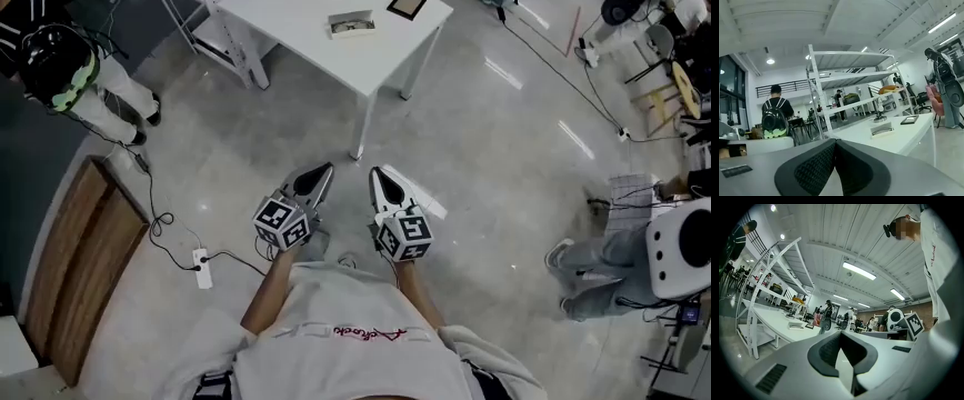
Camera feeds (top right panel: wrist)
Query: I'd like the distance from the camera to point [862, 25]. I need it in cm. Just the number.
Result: 212.9
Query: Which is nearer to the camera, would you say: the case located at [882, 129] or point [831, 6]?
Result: case located at [882, 129]
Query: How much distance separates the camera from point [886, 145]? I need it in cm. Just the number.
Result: 46.6
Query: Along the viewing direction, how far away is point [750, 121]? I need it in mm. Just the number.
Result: 4137
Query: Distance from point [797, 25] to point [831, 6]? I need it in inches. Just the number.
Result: 32.6
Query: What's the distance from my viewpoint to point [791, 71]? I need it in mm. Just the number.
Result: 6289
